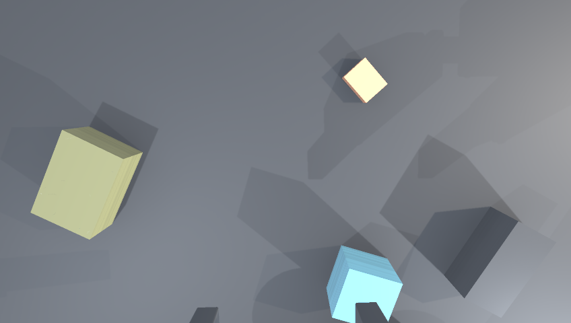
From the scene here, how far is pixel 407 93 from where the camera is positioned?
0.775 feet

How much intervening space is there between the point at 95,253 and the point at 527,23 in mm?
346

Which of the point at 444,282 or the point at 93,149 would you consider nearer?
the point at 93,149

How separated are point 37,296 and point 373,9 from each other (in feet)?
1.08

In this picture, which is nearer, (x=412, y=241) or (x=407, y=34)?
(x=407, y=34)

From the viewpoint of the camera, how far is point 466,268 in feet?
0.79

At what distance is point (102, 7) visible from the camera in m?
0.23

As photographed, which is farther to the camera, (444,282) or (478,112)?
(444,282)

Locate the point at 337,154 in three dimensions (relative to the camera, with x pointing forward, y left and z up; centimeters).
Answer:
(24.4, -3.7, 0.5)

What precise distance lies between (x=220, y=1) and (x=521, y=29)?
20.1 centimetres

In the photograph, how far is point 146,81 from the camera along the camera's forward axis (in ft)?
0.78

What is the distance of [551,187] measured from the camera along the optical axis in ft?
0.81

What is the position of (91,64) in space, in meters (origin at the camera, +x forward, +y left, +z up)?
(0.236, 0.134, 0.067)

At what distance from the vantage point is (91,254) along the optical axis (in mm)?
260

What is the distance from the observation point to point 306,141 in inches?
9.57

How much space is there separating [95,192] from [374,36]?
0.21 metres

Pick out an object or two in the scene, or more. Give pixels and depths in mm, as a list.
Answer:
- block [364,81]: 226 mm
- cube [361,283]: 222 mm

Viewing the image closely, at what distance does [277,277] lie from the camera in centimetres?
26.1
